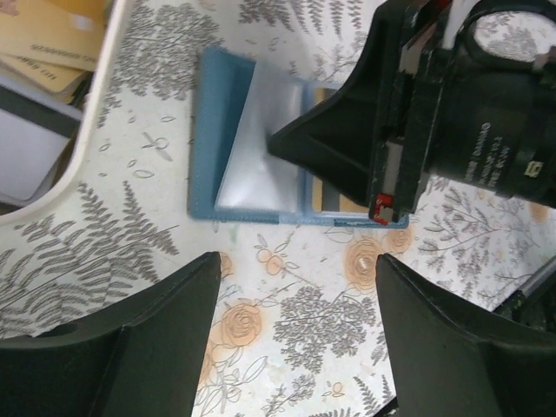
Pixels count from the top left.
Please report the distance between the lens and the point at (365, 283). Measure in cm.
27.9 centimeters.

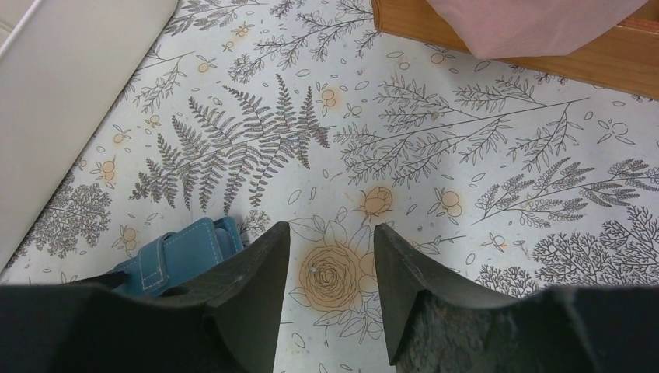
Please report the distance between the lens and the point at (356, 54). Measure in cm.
24.0 centimeters.

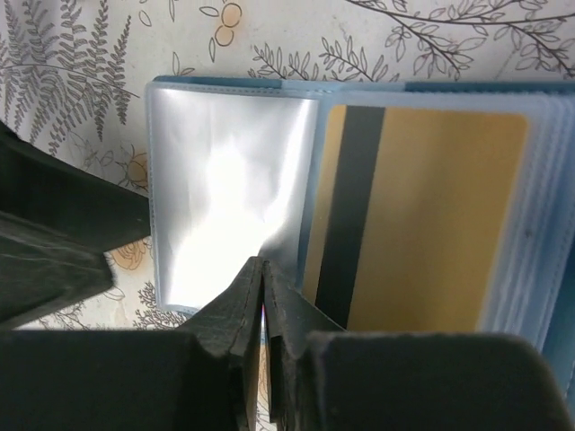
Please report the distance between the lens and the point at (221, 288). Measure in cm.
15.7 centimeters.

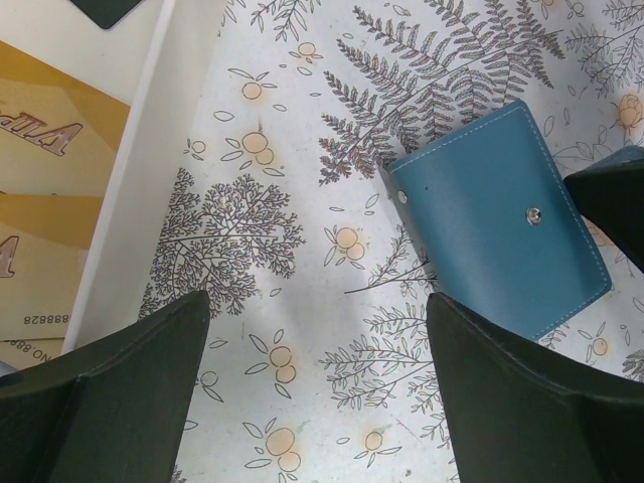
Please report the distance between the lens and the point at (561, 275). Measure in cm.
19.7 centimeters.

